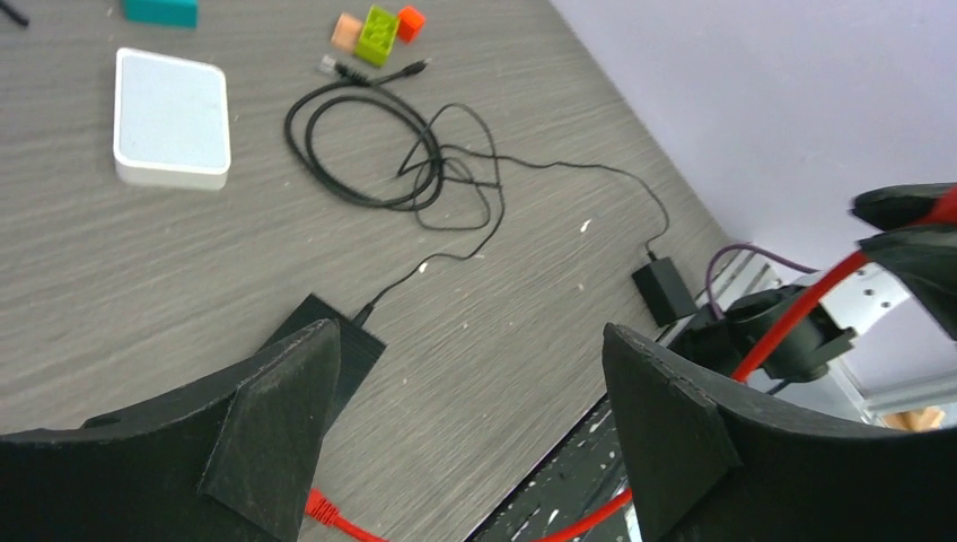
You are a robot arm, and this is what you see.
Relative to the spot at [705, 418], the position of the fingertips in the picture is higher.
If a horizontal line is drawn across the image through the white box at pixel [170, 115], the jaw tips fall below it.
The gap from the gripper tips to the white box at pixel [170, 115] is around 32.2 centimetres.
